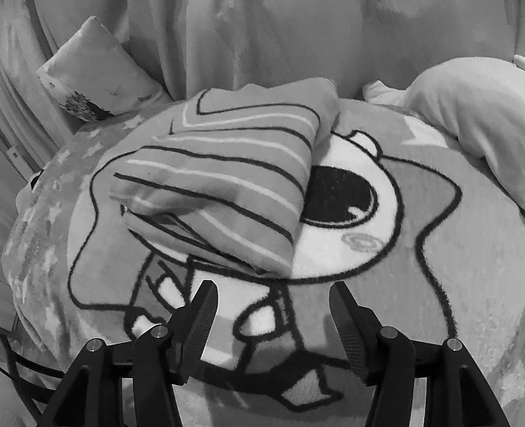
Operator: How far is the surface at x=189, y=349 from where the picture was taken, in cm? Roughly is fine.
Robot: 7 cm
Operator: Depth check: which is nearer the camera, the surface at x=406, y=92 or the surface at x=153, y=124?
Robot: The surface at x=406, y=92
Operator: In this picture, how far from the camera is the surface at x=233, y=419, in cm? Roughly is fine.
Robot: 14 cm
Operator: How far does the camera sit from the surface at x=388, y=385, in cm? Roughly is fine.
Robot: 5 cm
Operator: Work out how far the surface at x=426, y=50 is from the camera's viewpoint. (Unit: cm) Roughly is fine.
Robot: 25 cm
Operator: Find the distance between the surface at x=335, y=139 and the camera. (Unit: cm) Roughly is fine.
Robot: 30 cm
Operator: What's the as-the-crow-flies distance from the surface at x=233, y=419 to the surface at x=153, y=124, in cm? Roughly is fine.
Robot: 47 cm
